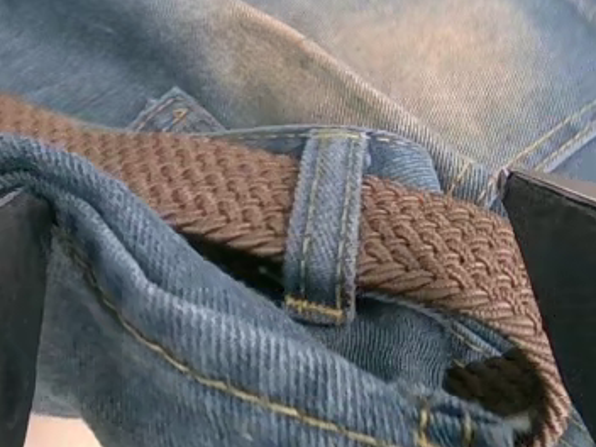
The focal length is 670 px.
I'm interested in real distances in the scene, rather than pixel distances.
Work out how far the point at <344, 39> is from the point at <270, 344>. Tell me briefly. Answer: approx 15.1 cm
Please estimate how far the point at <197, 420> lies from the point at <82, 173>. Answer in a sentence. Answer: They're about 3.8 cm apart.
what is distance between the point at <90, 339> and the point at <297, 105>
Tell me briefly. Answer: Somewhere around 9.0 cm.
Camera-to-point at <71, 239> range? Tell me briefly. Answer: Around 9.5 cm.
The point at <90, 339> vs the point at <297, 105>: is the first one nearer the camera? Answer: Yep
I want to know how far the point at <197, 420> is from the camera. Answer in a sentence. Answer: That's 8.8 cm.
distance camera the point at <344, 39>
Tell me briefly. Answer: About 21.6 cm.
